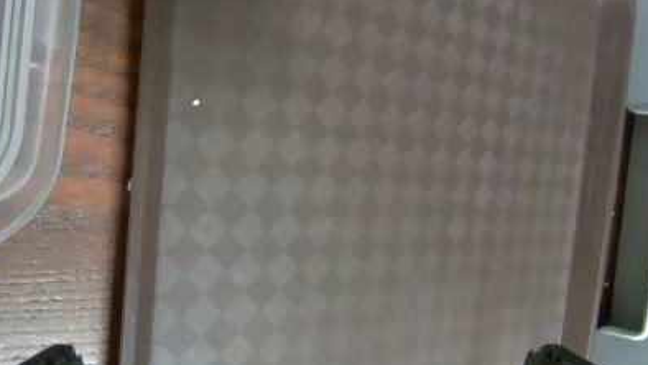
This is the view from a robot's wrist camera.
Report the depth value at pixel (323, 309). About 0.248 m
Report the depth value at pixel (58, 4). About 0.174 m
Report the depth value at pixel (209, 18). About 0.205 m
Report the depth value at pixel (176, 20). About 0.198 m
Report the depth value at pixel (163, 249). About 0.203 m
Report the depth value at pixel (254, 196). About 0.223 m
